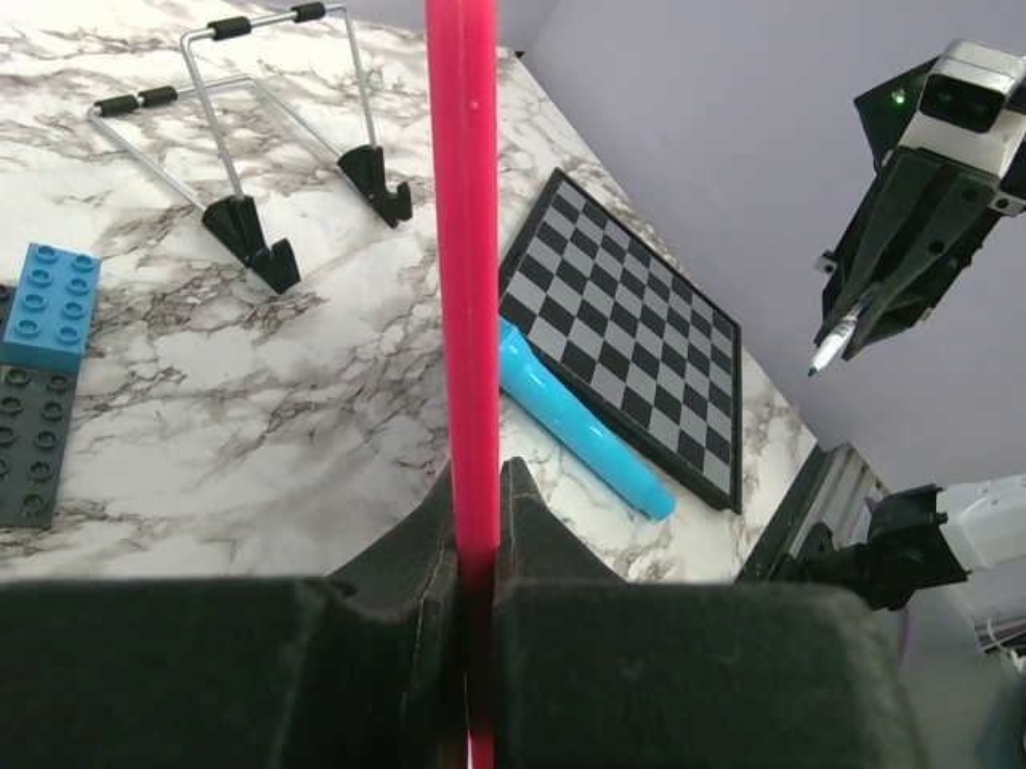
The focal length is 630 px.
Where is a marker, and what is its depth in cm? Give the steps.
Pixel: (529, 383)
Edge pixels: (559, 442), (591, 412)
Apparent span = √((591 − 559)² + (442 − 412)²) = 44 px
Real span ≈ 3.5 cm
Distance from the camera = focal length × real span ÷ apparent span = 630 × 3.5 ÷ 44 = 50.1 cm
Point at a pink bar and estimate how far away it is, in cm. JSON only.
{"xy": [460, 24], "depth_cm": 6.0}
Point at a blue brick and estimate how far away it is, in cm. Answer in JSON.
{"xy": [55, 297], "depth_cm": 31.5}
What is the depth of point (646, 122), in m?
0.884
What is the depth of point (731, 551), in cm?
59.3
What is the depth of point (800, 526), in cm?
69.0
